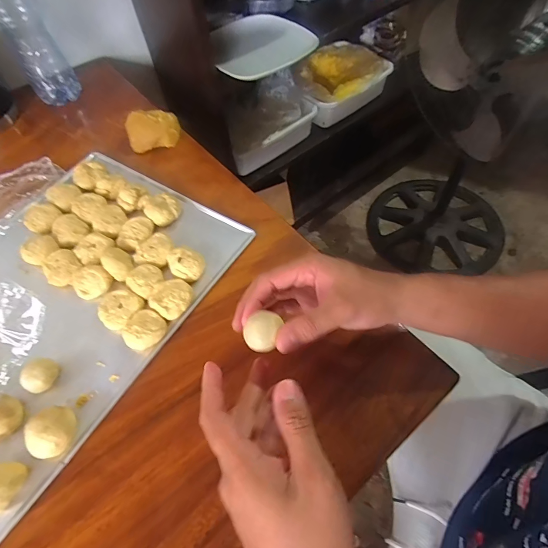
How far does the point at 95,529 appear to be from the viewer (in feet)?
1.043

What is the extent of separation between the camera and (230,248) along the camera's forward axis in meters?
0.476

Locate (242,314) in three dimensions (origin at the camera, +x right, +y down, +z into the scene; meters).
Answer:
(-0.029, 0.037, 0.316)

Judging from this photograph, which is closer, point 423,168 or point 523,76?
point 523,76

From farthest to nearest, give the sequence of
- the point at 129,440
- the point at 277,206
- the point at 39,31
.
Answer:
the point at 277,206
the point at 39,31
the point at 129,440

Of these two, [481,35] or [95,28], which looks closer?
[95,28]

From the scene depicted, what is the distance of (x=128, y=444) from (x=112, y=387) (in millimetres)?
63

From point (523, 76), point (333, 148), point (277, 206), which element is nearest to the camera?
point (523, 76)

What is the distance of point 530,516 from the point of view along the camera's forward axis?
0.290 m

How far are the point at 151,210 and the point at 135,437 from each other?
11.30 inches

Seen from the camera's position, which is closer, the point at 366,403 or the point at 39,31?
the point at 366,403

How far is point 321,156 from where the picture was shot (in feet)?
4.926

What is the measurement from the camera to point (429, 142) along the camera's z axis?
1492 mm

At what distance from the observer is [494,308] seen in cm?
34.1

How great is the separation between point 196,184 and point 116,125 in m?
0.234

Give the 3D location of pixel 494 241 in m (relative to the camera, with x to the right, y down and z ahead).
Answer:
(0.840, -0.125, 1.332)

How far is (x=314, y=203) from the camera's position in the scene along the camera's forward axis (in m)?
1.700

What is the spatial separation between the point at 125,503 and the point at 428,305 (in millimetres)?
340

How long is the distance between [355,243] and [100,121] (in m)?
0.962

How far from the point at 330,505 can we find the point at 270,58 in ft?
2.692

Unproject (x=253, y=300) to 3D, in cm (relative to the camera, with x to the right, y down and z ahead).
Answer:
(-1.9, 2.3, 31.3)

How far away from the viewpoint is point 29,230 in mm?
503

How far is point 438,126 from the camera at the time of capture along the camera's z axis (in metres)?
1.026
